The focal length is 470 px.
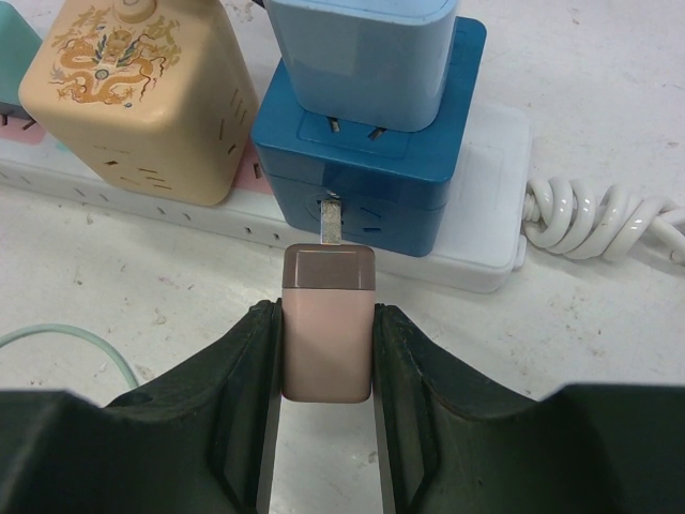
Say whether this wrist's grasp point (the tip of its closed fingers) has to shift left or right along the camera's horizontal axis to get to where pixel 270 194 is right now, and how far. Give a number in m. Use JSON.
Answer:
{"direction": "left", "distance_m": 0.025}

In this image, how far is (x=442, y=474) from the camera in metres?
0.06

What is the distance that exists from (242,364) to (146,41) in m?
0.11

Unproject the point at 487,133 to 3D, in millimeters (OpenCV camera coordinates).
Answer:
(61, -52, 195)

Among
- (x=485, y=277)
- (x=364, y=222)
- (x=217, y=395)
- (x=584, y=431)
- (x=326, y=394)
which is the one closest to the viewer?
(x=584, y=431)

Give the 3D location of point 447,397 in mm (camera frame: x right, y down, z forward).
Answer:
(17, 23, 75)

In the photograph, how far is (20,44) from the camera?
181 millimetres

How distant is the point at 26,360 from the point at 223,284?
92mm

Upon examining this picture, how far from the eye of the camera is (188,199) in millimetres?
183

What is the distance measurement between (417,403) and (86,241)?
19.9 centimetres

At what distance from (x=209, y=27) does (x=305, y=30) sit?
6.1 cm

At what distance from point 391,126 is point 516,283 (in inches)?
4.26

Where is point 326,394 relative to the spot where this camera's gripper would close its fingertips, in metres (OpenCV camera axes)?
(0.001, 0.019, -0.023)

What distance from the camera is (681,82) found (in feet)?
0.78

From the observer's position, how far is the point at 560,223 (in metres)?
0.19

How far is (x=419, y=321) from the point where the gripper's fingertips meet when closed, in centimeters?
6.3

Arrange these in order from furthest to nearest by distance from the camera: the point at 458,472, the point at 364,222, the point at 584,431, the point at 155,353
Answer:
the point at 155,353, the point at 364,222, the point at 458,472, the point at 584,431

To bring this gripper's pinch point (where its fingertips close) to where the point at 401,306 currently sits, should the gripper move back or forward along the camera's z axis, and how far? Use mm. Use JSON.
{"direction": "forward", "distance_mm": 52}

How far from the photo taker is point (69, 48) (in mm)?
146

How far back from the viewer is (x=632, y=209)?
0.19 m

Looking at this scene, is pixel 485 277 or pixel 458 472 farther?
pixel 485 277

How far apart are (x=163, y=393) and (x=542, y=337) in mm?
164

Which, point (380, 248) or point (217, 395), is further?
point (380, 248)

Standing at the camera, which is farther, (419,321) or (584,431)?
(419,321)

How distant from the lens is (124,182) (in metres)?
0.18

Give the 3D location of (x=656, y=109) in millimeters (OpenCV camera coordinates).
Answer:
(157, -73, 231)

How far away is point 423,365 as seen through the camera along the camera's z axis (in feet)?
0.30
